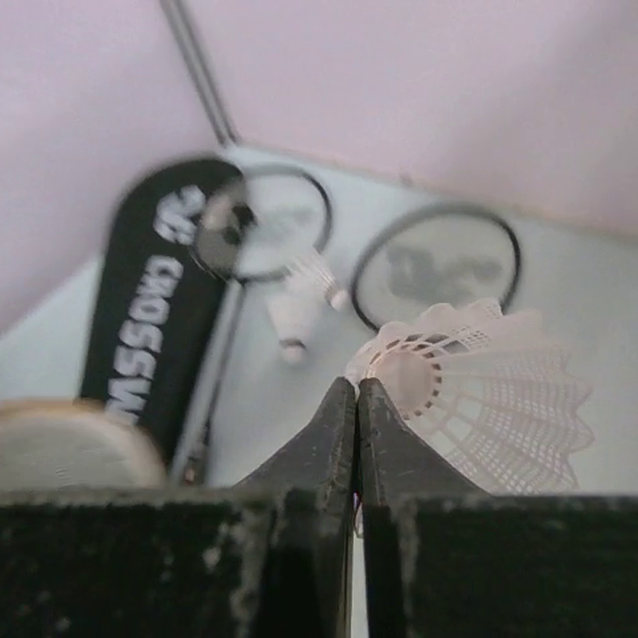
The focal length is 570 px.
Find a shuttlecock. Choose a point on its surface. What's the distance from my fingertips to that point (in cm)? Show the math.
Where the fingertips would meet: pixel (355, 389), depth ~ 14.9 cm
Shuttlecock: pixel (313, 282), depth ~ 70.3 cm
Ahead = object depth - fingertip depth = 70.3 - 14.9 = 55.4 cm
Right of the fingertips ~ -5.5 cm
Down from the fingertips ~ -6.4 cm
Straight-line distance = sqrt(ahead**2 + right**2 + down**2) = sqrt(55.4**2 + (-5.5)**2 + (-6.4)**2) = 56.0 cm
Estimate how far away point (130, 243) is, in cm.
86.3
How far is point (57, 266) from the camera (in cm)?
88.9
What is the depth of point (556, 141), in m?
0.67
